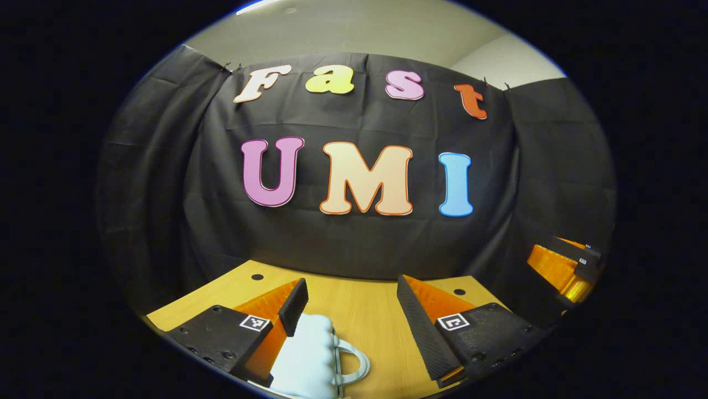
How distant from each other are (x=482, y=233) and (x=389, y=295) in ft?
1.630

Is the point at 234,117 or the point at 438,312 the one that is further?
the point at 234,117

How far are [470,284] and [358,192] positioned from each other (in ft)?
2.186

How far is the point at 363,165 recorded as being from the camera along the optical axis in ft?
2.016

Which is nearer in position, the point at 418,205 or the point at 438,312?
the point at 438,312

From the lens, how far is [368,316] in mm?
437

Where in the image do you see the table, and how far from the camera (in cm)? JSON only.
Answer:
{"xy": [362, 315], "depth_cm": 44.0}

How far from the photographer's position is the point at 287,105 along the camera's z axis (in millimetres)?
584

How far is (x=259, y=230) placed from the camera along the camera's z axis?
0.650m

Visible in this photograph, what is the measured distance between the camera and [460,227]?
62.4 cm

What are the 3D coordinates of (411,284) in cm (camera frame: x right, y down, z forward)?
(4.8, 7.6, 12.7)

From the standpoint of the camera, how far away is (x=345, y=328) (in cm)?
37.3

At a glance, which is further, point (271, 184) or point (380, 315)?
point (271, 184)

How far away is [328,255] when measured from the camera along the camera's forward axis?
0.661 meters

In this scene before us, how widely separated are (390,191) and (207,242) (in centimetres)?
91.5

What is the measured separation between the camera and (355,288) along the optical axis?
0.596 metres

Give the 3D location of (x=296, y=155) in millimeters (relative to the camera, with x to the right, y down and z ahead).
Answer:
(-213, -197, 605)

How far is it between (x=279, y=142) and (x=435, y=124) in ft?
2.058
